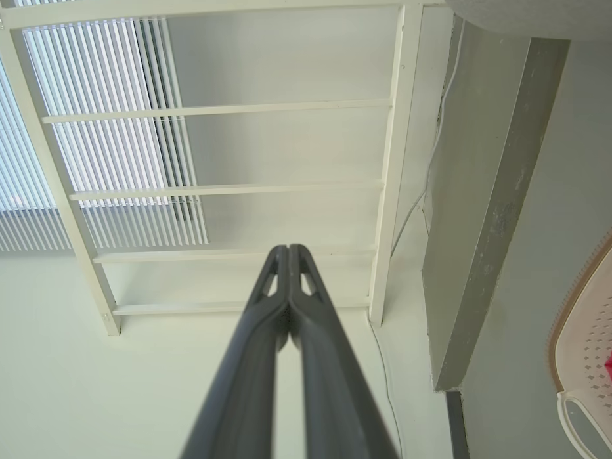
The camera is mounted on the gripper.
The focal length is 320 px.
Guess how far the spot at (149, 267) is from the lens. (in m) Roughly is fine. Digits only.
1.02
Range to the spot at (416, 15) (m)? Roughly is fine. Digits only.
0.63
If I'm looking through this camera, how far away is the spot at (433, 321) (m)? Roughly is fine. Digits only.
0.98
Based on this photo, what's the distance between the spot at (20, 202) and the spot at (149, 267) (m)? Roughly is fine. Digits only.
0.51
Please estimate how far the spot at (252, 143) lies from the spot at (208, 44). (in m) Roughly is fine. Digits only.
0.29
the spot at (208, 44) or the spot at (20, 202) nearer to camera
spot at (208, 44)
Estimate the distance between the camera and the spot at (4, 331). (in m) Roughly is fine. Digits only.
0.96
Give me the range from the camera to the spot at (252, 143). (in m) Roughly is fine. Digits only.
0.97
